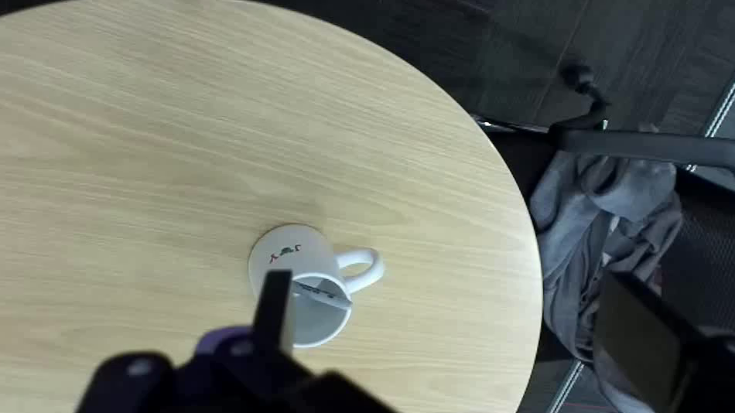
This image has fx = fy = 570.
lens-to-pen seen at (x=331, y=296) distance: 0.57 m
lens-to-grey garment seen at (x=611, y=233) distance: 1.09 m
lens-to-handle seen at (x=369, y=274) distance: 0.62 m
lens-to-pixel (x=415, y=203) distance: 0.67 m
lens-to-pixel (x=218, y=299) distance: 0.64 m
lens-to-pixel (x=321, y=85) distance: 0.59 m
